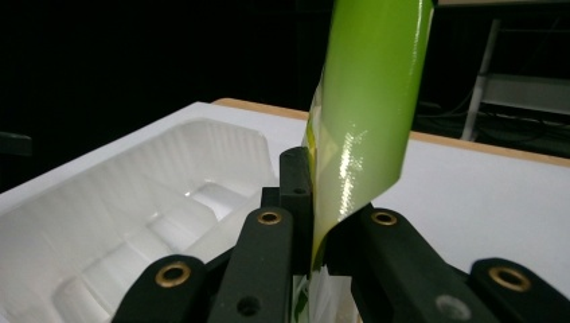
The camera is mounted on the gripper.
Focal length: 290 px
Tell me how far it is between pixel (163, 127) and pixel (140, 111).
A: 102.2 centimetres
B: 72.6 centimetres
B
Given 56 centimetres, is pixel (140, 111) nearer the camera than that?
A: Yes
B: No
B
21 centimetres: is pixel (180, 127) farther than that from the camera?
A: Yes
B: No
A
I need the actual distance from pixel (180, 127) to pixel (98, 272), not the on-screen one.
A: 150.7 centimetres
B: 17.7 centimetres
C: 73.8 centimetres
D: 36.1 centimetres
B
In terms of distance from the camera, by what margin does pixel (480, 174) exceed pixel (66, 230)?
A: 7.1 centimetres
B: 13.0 centimetres
C: 24.1 centimetres
A
Work out whether pixel (163, 127) or pixel (541, 136) is the more distant one.
A: pixel (163, 127)
B: pixel (541, 136)
B
Checking: how far is pixel (66, 230) from pixel (541, 136)?
A: 99.0 centimetres
B: 214.1 centimetres
C: 45.7 centimetres
B
